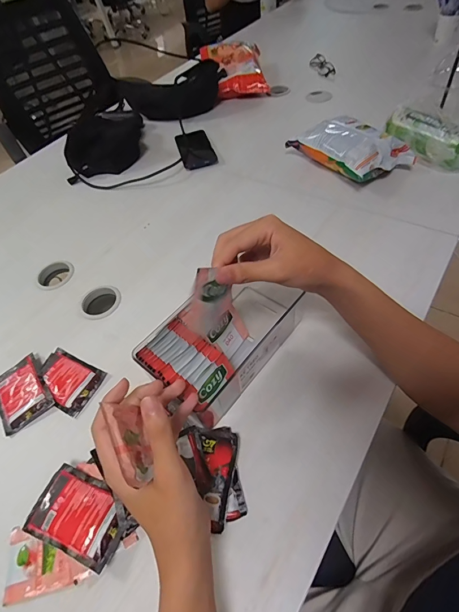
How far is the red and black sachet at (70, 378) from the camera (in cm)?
45.9
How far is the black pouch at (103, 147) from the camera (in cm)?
81.4
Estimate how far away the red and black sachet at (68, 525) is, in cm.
34.8
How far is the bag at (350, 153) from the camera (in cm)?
65.0
